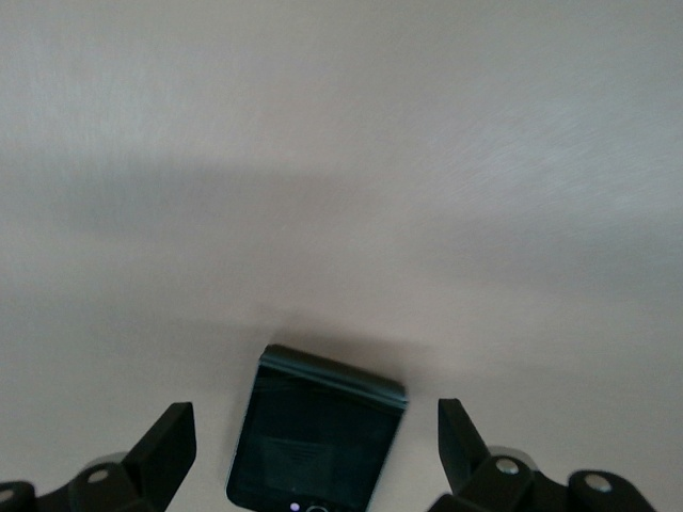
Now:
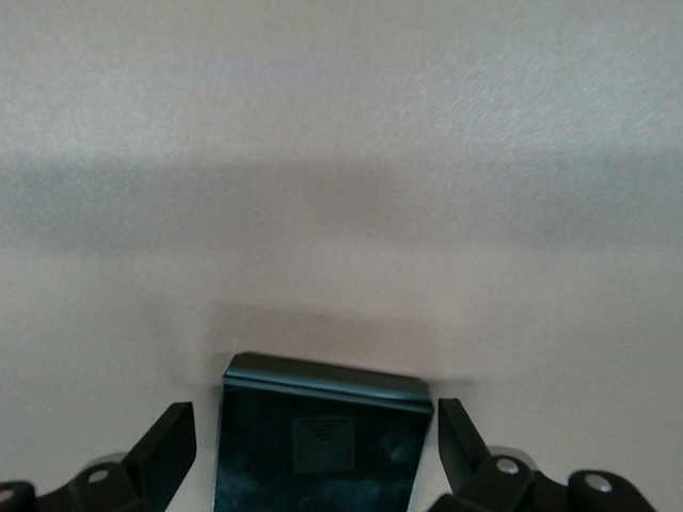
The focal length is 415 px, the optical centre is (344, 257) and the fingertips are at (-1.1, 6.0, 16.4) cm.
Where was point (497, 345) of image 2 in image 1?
[476, 367]
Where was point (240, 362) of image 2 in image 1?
[272, 350]
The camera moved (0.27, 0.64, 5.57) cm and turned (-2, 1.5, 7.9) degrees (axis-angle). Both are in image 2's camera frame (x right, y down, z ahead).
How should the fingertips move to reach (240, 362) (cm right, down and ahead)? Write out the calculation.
In image 1: (272, 350)
Lens distortion: small
With the camera's turn undone = (272, 350) rotated by (2, -1.5, -7.9) degrees = (274, 345)
Shift in x = 274 - 240 = 34 px
Pixels from centre = 274 - 344 = -70 px
Depth = (focal length * move right - pixels from centre * move ahead) / shift = (415 * 0.27 - (-70) * 5.57) / 34 = (112.05 - (-389.9)) / 34 = 501.95 / 34 = 14.8 cm
Right of the camera = (x - centre x) * depth / focal length = (240 - 344) * 14.8 / 415 = -3.7 cm
Down from the camera = (y - centre y) * depth / focal length = (362 - 257) * 14.8 / 415 = 3.7 cm
From the fingertips = (right, down, depth) - fingertips = (-3.7, 3.7, 14.8) - (-1.1, 6.0, 16.4) = (-2.6, -2.3, -1.6) cm
Would closing now pinch that exact spot? no
